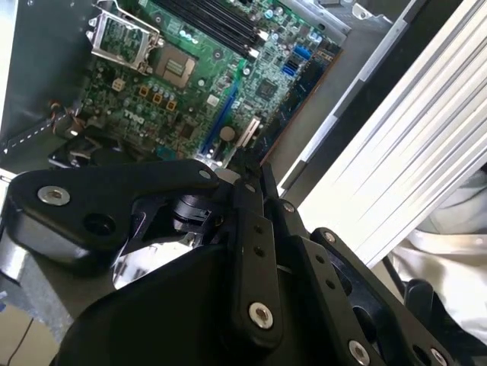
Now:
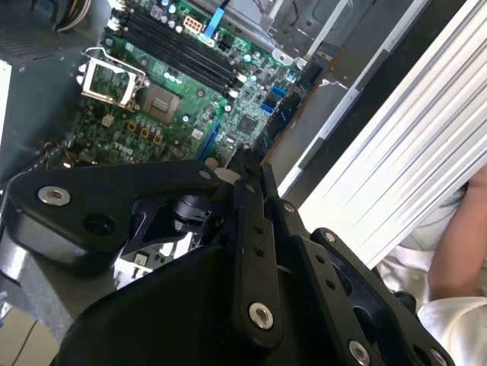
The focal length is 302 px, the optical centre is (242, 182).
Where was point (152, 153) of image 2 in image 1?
[165, 122]
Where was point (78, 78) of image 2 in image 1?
[88, 33]
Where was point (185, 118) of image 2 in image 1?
[200, 82]
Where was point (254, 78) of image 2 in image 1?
[275, 36]
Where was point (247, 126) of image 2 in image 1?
[266, 92]
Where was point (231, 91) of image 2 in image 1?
[252, 51]
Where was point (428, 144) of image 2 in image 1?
[457, 113]
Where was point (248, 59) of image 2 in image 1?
[270, 14]
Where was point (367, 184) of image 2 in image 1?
[391, 158]
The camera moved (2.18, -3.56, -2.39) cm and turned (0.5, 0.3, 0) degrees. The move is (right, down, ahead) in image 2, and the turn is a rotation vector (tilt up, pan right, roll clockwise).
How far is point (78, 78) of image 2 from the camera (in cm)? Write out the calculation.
Match in image 1: (88, 33)
Lens distortion: small
With the camera's turn undone = (88, 33) rotated by (-0.5, -0.3, 0) degrees = (87, 36)
Disparity in y = 36 − 78 = -42 px
Pixels from centre = 36 − 182 = -146 px
Depth = (focal length × move down − pixels from centre × move ahead) / disparity = (302 × (-3.56) − (-146) × (-2.39)) / (-42) = (-1075.12 − 348.94) / (-42) = -1424.06 / (-42) = 33.9 cm
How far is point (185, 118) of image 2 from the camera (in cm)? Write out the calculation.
Match in image 1: (200, 82)
Lens distortion: small
With the camera's turn undone = (200, 82) rotated by (-0.5, -0.3, 0) degrees = (199, 85)
Disparity in y = 85 − 118 = -33 px
Pixels from centre = 85 − 182 = -97 px
Depth = (focal length × move down − pixels from centre × move ahead) / disparity = (302 × (-3.56) − (-97) × (-2.39)) / (-33) = (-1075.12 − 231.83) / (-33) = -1306.95 / (-33) = 39.6 cm
